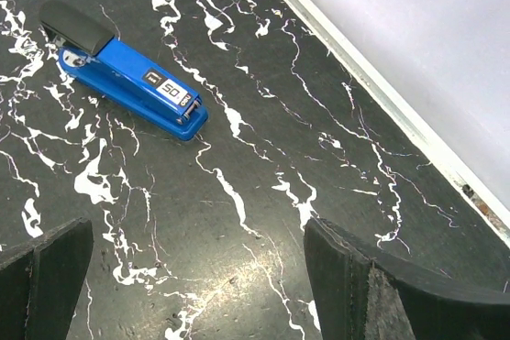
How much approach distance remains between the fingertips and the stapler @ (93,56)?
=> ~168 mm.
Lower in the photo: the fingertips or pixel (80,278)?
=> Pixel (80,278).
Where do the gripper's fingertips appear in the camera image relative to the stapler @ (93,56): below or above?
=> Below.
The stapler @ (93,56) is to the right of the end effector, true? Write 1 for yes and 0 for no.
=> 0
